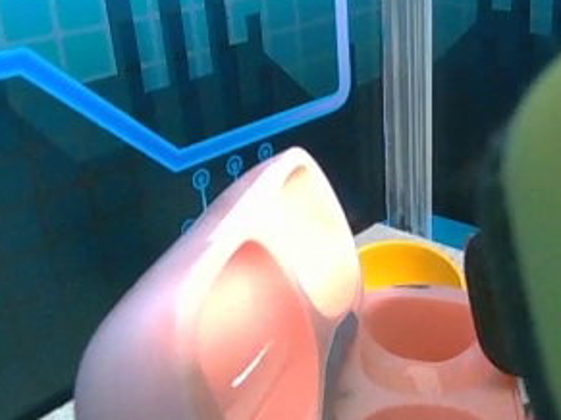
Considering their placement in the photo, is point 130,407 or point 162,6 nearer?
point 130,407

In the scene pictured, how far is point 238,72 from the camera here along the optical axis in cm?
64.6

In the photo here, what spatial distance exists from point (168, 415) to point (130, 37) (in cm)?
53.5

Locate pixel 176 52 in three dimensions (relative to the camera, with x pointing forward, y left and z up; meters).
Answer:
(0.598, 0.079, 0.122)

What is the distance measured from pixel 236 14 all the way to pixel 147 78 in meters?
0.10

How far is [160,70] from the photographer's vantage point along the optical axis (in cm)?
59.3

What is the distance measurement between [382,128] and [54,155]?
36.9cm

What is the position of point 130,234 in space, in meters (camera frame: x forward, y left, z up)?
(0.611, 0.114, -0.018)

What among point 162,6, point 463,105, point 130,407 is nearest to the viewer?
point 130,407

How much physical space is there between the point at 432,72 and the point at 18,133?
42.3 centimetres

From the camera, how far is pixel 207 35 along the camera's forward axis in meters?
0.61

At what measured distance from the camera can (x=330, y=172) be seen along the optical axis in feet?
2.49

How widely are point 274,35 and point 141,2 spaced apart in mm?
136

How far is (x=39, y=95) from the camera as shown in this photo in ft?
1.75

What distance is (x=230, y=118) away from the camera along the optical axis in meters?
0.65

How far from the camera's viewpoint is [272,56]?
66.7 centimetres

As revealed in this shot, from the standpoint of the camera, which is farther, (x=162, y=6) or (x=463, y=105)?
(x=463, y=105)

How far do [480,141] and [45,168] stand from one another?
1.407 ft

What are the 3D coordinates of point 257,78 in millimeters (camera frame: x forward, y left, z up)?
(662, 19, 115)

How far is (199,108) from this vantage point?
62.6 cm

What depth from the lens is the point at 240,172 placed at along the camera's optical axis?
26.61 inches

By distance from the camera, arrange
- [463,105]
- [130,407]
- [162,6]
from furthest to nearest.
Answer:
[463,105] → [162,6] → [130,407]
